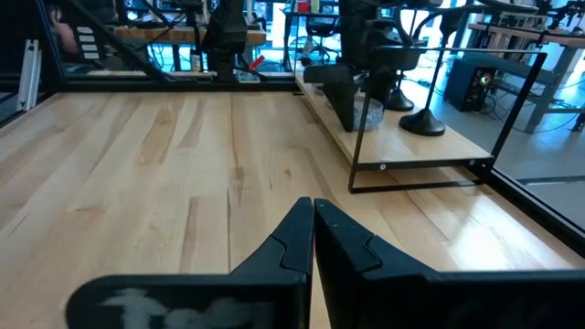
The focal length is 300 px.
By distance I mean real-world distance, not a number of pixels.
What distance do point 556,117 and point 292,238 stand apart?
13.711 ft

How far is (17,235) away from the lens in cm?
29.0

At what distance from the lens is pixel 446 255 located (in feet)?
0.988

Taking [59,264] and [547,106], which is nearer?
[59,264]

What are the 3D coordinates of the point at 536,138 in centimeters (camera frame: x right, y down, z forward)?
(237.2, -26.0, 284.4)

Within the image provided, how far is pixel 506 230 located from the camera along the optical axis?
33.9 cm

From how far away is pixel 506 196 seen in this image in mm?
393

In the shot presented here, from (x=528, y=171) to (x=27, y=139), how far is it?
9.477ft

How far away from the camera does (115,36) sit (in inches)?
24.39

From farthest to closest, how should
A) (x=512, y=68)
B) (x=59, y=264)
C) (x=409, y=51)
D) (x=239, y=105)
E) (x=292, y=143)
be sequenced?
1. (x=512, y=68)
2. (x=239, y=105)
3. (x=292, y=143)
4. (x=409, y=51)
5. (x=59, y=264)

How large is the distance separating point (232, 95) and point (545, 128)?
12.060 ft

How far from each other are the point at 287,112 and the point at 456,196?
35.7 centimetres

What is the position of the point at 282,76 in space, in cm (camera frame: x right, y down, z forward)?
(-2.1, -23.2, 77.5)

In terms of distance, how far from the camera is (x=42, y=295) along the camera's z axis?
23.7 centimetres

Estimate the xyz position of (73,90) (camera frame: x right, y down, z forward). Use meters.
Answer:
(-0.486, -0.168, 0.657)

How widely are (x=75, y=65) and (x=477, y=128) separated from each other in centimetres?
307.9

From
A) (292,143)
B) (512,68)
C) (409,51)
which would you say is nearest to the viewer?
(409,51)

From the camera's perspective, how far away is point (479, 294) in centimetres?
3.4

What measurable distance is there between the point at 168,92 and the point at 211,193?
1.403 ft

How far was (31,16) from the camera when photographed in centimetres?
57.4

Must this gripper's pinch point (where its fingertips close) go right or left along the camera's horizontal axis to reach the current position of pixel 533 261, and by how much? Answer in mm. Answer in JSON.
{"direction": "right", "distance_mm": 237}

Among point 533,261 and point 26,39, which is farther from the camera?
point 26,39

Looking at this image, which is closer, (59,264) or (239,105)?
(59,264)

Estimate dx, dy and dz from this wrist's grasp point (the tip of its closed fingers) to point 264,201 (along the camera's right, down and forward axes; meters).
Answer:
(-0.043, 0.025, 0.250)

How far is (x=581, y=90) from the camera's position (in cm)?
303.7

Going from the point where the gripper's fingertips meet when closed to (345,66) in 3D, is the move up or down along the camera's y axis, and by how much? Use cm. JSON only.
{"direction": "up", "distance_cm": 15.3}

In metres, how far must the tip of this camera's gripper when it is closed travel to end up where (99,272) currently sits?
0.245
